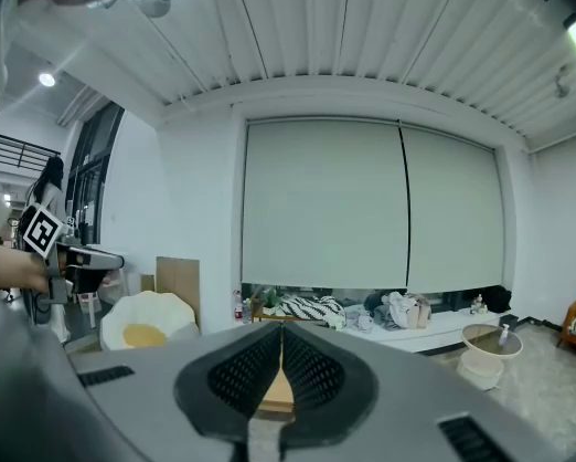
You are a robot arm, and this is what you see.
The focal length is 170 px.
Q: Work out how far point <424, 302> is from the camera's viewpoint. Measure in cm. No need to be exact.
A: Around 129 centimetres.
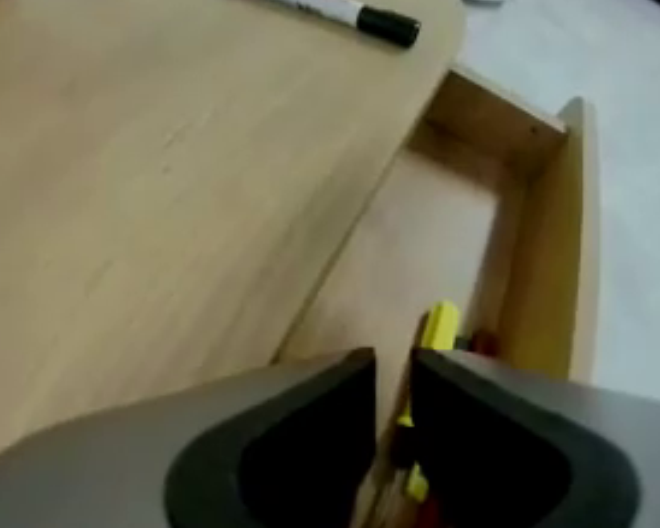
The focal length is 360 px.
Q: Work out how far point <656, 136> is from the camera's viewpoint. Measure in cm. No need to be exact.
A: Around 89 centimetres.
